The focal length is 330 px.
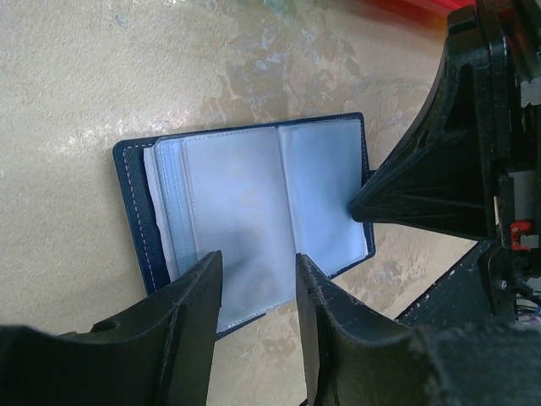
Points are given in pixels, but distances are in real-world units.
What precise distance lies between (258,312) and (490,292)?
280 millimetres

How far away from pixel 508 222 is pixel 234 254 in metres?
0.13

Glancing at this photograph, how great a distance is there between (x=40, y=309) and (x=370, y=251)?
195 millimetres

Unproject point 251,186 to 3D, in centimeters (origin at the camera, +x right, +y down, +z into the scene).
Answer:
(-1.3, -1.0, 17.1)

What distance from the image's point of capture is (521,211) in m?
0.14

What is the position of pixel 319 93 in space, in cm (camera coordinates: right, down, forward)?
(2.8, -7.1, 20.8)

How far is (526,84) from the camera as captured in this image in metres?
0.10

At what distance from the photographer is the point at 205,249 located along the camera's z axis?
0.516ft

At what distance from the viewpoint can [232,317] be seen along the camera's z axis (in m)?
0.17

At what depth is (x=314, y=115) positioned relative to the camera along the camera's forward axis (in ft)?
0.68

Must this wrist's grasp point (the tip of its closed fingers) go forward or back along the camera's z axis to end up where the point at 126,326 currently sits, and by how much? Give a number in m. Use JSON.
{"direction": "back", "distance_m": 0.077}

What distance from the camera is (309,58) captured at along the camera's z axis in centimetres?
20.2

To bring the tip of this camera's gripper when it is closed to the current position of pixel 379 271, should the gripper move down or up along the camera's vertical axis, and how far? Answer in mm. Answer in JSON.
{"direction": "down", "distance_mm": 26}

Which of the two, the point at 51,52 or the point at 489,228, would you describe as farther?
the point at 489,228

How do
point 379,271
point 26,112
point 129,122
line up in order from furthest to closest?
point 379,271 > point 129,122 > point 26,112

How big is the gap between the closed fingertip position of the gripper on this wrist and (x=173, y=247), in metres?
0.04

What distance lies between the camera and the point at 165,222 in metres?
0.15

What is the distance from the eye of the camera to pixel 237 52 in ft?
0.57

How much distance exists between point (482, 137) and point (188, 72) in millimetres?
135

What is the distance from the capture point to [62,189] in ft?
0.44

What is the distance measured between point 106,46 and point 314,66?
11.7 cm

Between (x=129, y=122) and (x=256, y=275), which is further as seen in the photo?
(x=256, y=275)

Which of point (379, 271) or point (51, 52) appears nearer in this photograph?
point (51, 52)

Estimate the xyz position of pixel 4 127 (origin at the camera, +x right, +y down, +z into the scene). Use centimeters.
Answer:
(-10.3, -3.0, 12.3)

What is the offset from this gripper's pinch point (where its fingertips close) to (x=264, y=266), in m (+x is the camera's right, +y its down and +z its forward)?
(0.002, 0.008, 0.029)

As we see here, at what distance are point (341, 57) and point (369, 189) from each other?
0.09 metres

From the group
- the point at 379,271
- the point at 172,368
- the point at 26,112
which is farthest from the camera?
the point at 379,271
